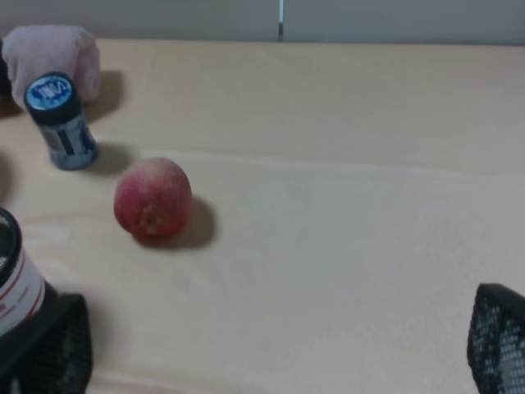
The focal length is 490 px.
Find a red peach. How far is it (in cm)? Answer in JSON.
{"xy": [153, 198], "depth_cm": 41.4}
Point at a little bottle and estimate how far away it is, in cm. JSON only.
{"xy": [60, 122], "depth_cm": 46.5}
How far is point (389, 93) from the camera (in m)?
0.59
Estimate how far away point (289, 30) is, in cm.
67.4
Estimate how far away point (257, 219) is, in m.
0.47
